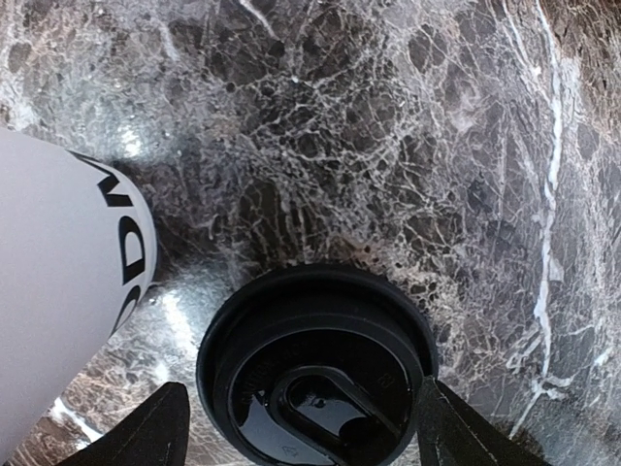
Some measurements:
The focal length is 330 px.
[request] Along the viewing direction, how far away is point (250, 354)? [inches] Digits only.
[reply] 3.9
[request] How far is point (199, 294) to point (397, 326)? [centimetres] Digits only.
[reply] 6.9
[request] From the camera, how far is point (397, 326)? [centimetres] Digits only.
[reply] 10.4
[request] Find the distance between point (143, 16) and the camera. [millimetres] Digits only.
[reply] 98
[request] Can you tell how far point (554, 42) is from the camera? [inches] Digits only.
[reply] 3.9
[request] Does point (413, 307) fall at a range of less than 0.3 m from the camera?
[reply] Yes
